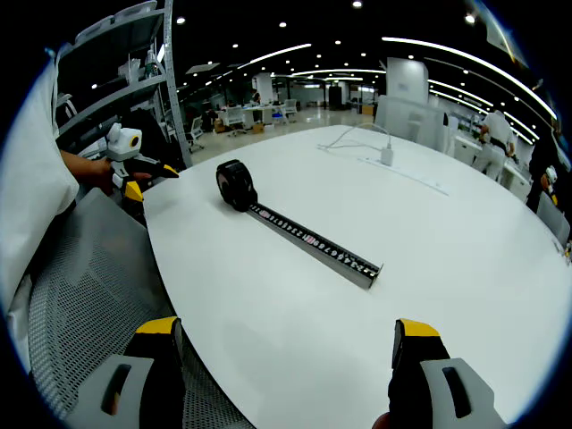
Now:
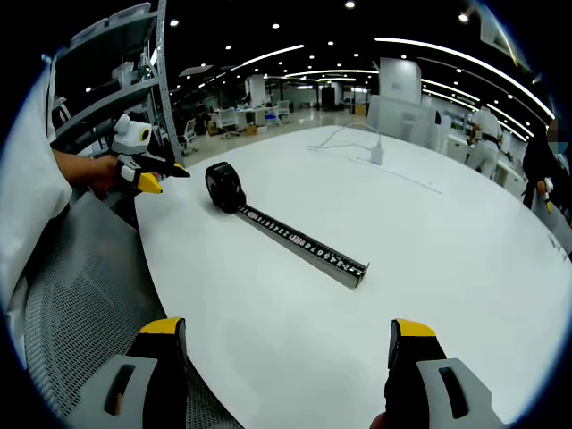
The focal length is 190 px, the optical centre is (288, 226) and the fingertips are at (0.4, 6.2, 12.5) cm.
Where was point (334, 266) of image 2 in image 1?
[348, 267]
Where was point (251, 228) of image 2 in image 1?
[263, 227]
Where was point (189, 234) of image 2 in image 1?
[198, 232]
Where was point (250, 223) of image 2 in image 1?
[262, 222]
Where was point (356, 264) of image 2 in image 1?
[370, 265]
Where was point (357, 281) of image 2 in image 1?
[371, 282]
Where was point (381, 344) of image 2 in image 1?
[386, 345]
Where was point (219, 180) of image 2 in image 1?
[231, 177]
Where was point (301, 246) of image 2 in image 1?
[315, 246]
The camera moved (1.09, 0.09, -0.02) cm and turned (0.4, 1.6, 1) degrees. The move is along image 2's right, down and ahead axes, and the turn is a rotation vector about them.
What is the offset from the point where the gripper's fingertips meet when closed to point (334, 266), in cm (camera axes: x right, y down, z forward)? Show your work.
In image 1: (348, 267)
Lens distortion: small
With the camera's turn undone = (348, 267) rotated by (-0.4, -1.6, -1) degrees = (343, 267)
Shift in x = 343 - 334 = 9 px, too small to triangulate
Depth: about 21.2 cm
Right of the camera: about 5.4 cm
Down from the camera: about 4.7 cm
From the fingertips = (right, down, depth) - fingertips = (5.4, 4.7, 21.2) - (0.4, 6.2, 12.5) = (5.0, -1.5, 8.7) cm
Between the fingers? no
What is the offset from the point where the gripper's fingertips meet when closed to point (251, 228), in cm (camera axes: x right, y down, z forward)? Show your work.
In image 1: (263, 227)
Lens distortion: small
With the camera's turn undone = (263, 227) rotated by (-0.4, -1.6, -1) degrees = (258, 229)
Shift in x = 258 - 251 = 7 px, too small to triangulate
Depth: about 28.7 cm
Right of the camera = (x - centre x) * depth / focal length = (251 - 288) * 28.7 / 190 = -5.6 cm
Down from the camera = (y - centre y) * depth / focal length = (228 - 226) * 28.7 / 190 = 0.3 cm
From the fingertips = (right, down, depth) - fingertips = (-5.6, 0.3, 28.7) - (0.4, 6.2, 12.5) = (-6.0, -5.9, 16.2) cm
Between the fingers? no
